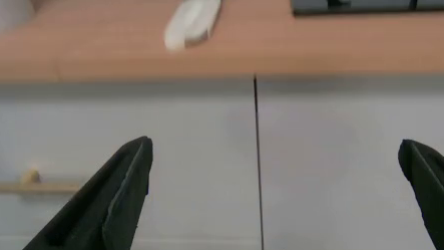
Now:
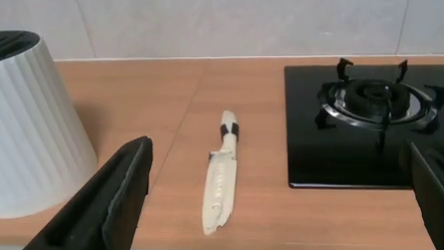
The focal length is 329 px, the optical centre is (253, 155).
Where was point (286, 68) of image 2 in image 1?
out of view
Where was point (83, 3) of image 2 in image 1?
out of view
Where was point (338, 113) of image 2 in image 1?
out of view
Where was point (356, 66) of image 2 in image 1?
out of view
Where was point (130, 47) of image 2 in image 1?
out of view
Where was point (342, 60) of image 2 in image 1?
out of view
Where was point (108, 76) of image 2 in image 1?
out of view
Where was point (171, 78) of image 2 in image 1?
out of view
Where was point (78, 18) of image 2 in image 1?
out of view
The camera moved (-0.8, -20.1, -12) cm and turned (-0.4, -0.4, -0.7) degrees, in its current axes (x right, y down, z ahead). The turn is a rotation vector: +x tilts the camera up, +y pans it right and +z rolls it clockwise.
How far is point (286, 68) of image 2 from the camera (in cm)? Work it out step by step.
Same point in image 1: out of view, so can't triangulate
Estimated depth: about 71.4 cm
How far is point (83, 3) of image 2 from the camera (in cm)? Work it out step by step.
Same point in image 1: out of view, so can't triangulate
Estimated depth: about 78.4 cm
